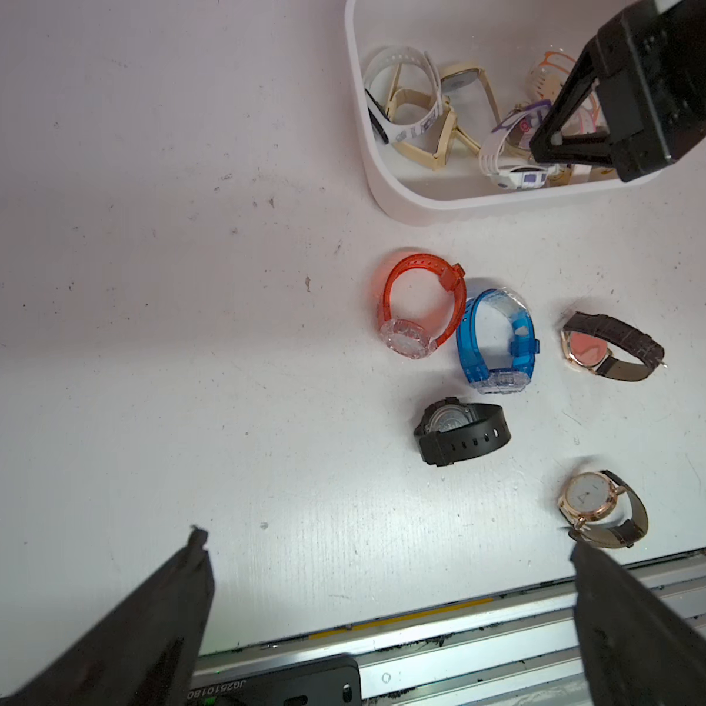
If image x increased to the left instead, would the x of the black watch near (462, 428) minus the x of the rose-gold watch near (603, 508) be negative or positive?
positive
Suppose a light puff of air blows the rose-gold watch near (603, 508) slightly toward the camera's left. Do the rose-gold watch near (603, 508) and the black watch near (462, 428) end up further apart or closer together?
closer together
